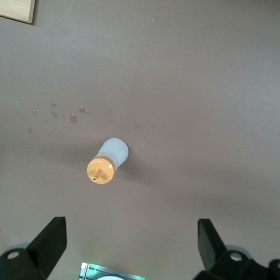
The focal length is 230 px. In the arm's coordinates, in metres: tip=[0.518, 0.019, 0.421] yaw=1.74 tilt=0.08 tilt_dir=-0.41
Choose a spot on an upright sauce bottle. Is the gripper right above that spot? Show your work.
Upright sauce bottle: at (107, 160)
Where the gripper would land: (150, 133)
Gap right in the picture ≈ -0.080 m
Gap up in the picture ≈ -0.028 m
Picture right, in the arm's axes = (cos(yaw), sin(yaw)) = (cos(1.74), sin(1.74)) = (-0.168, 0.986)
Picture up, in the arm's axes = (-sin(yaw), cos(yaw)) = (-0.986, -0.168)
Move = gap right · picture right + gap up · picture up = -0.080 · (-0.168, 0.986) + (-0.028) · (-0.986, -0.168) = (0.041, -0.074) m
Target = tip + move = (0.518, 0.019) + (0.041, -0.074) = (0.559, -0.055) m
Distance to move = √(0.041² + (-0.074)²) = 0.085 m
Lined up (within 0.02 m)? 0.085 ≥ 0.02, so no
